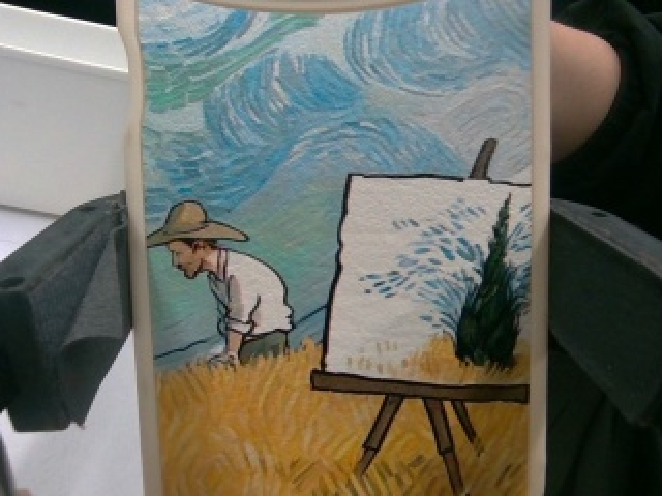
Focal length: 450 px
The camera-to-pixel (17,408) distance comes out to 0.064 m.
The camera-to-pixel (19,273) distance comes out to 0.061 m.
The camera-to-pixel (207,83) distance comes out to 0.076 m.
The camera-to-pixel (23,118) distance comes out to 0.220 m.
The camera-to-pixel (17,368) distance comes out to 0.062 m.
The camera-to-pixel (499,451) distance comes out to 0.085 m.
